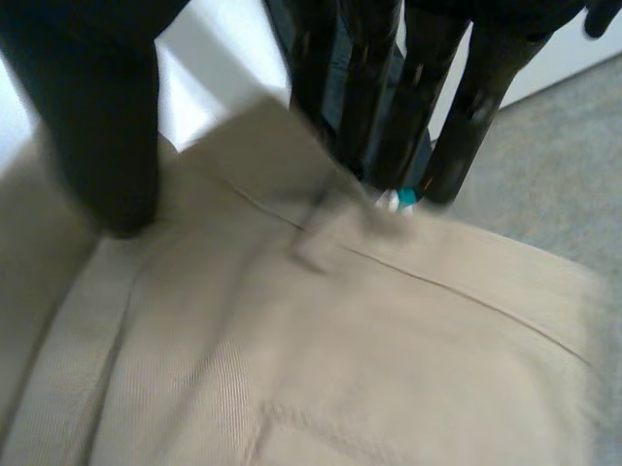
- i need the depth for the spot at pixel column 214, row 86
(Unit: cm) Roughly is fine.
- 32 cm
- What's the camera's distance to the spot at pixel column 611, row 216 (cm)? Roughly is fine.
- 57 cm
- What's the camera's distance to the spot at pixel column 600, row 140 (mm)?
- 640 mm
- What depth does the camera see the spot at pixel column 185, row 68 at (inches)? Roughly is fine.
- 12 in
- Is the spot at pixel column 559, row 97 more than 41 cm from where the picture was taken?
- Yes
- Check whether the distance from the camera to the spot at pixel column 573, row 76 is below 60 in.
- Yes
